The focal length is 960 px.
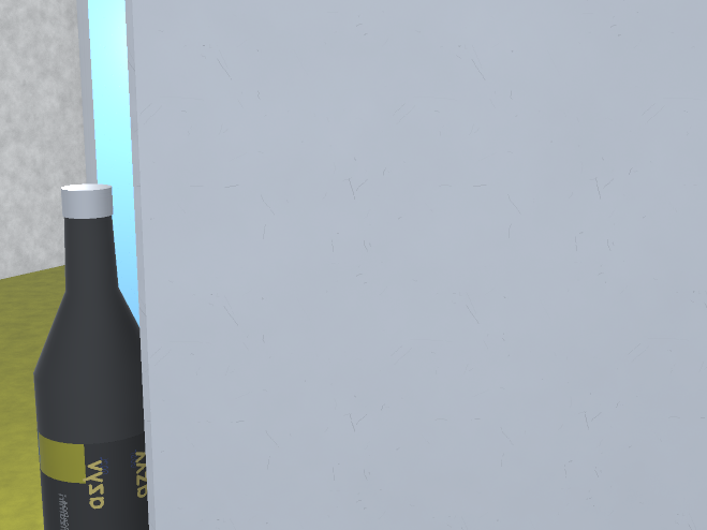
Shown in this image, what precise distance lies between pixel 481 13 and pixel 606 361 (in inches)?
8.22

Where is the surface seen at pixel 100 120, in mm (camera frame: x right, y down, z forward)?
(-446, -255, 1701)

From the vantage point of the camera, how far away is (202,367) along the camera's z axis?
54.9 cm

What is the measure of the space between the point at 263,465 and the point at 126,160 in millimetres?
1242

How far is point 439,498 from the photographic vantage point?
1.867ft

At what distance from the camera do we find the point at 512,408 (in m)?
0.558

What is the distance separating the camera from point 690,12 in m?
0.511

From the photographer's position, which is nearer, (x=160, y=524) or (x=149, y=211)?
(x=149, y=211)

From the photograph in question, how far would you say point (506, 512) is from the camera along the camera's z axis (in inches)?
22.51

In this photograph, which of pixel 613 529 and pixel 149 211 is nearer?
pixel 149 211

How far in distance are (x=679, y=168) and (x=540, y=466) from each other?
0.189 m

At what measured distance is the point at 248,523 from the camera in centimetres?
57.0

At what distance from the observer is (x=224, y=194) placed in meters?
0.528

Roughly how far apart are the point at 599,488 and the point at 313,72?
0.963ft

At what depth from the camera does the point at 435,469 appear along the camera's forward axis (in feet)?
1.854

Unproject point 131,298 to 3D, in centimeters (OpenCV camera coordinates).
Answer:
(-40.6, 6.2, 177.0)
